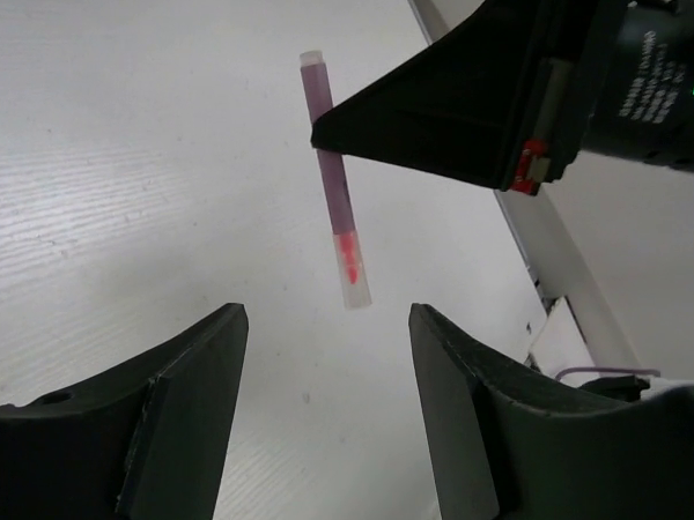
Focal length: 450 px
How far is the point at 281,62 from me, looking through this camera?
around 41.7cm
How far is the point at 619,354 from me, looking through this camera?
around 73.6cm
How far is the point at 87,237 from me, looking through this camera?
around 25.5cm
How far is the point at 636,113 from me, looking through this camera?
around 16.7cm
How far is the point at 571,158 from me, looking through this camera?
around 16.3cm
How far is the point at 577,318 from me, looking through this camera?
around 75.4cm
Q: distance between the point at 577,318 and the point at 87,237?
around 73.9cm
I'd like to know the distance between the point at 281,62 and the point at 636,113.
around 32.7cm
